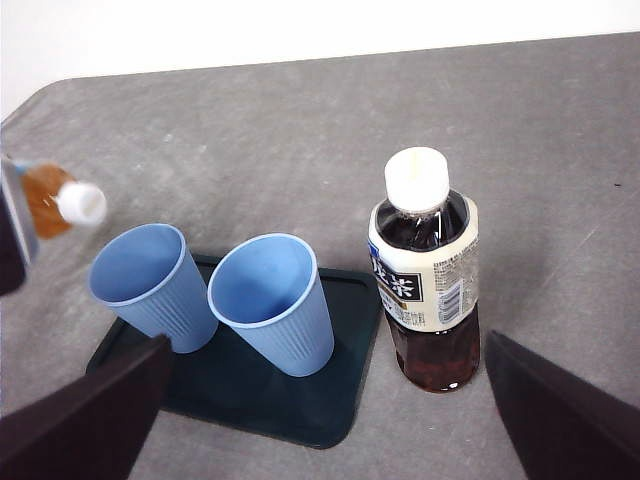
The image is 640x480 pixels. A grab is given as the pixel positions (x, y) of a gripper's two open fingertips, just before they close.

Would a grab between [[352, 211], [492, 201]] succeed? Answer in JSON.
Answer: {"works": true}

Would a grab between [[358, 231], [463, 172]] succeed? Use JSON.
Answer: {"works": true}

